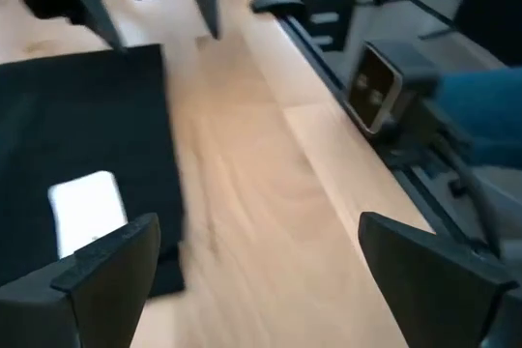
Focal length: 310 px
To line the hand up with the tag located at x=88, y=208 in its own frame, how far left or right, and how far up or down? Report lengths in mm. left: 95 mm, down: 26 mm
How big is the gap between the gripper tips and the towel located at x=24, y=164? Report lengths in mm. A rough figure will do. ~186 mm
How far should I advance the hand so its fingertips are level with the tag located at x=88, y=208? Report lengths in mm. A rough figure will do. ~73 mm
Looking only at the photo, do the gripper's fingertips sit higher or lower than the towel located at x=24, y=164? lower
